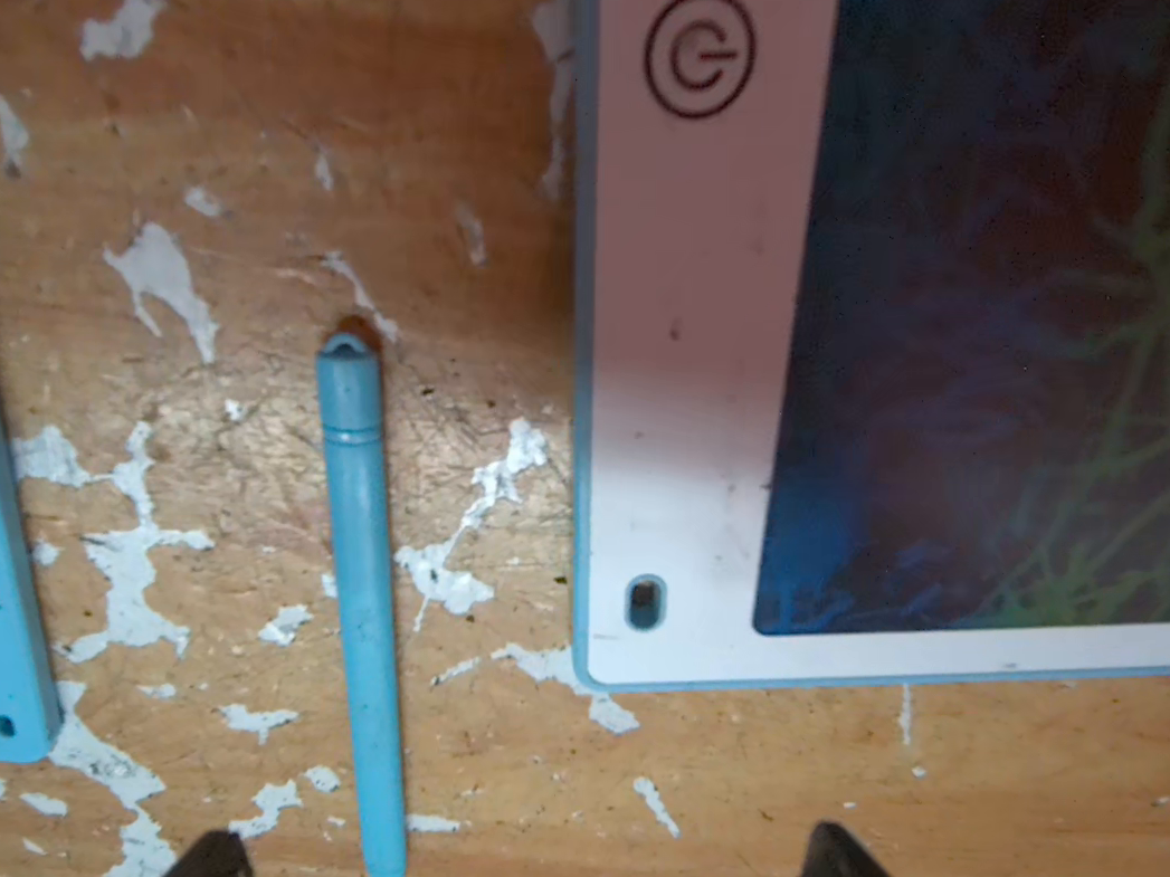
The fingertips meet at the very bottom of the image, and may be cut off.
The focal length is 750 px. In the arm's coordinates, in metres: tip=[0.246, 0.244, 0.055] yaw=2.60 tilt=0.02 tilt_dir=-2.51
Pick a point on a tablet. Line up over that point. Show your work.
Tablet: pixel (1103, 114)
Where the gripper would land: (533, 647)
Gap right in the image ≈ 0.071 m
Gap up in the image ≈ 0.082 m
Image right, in the arm's axes = (cos(yaw), sin(yaw)) = (cos(2.60), sin(2.60)) = (-0.857, 0.516)
Image up, in the arm's axes = (-sin(yaw), cos(yaw)) = (-0.516, -0.857)
Move = gap right × image right + gap up × image up = 0.071 × (-0.857, 0.516) + 0.082 × (-0.516, -0.857) = (-0.103, -0.034) m
Target = tip + move = (0.246, 0.244) + (-0.103, -0.034) = (0.143, 0.210) m
Distance to move = √((-0.103)² + (-0.034)²) = 0.108 m
Lined up before moving (within 0.02 m)? 0.108 ≥ 0.02, so no
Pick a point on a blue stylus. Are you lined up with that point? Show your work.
Blue stylus: pixel (351, 398)
Where the gripper would land: (533, 647)
Gap right in the image ≈ -0.026 m
Gap up in the image ≈ 0.046 m
Image right, in the arm's axes = (cos(yaw), sin(yaw)) = (cos(2.60), sin(2.60)) = (-0.857, 0.516)
Image up, in the arm's axes = (-sin(yaw), cos(yaw)) = (-0.516, -0.857)
Move = gap right × image right + gap up × image up = -0.026 × (-0.857, 0.516) + 0.046 × (-0.516, -0.857) = (-0.001, -0.053) m
Target = tip + move = (0.246, 0.244) + (-0.001, -0.053) = (0.245, 0.191) m
Distance to move = √((-0.001)² + (-0.053)²) = 0.053 m
Lined up (within 0.02 m)? 0.053 ≥ 0.02, so no
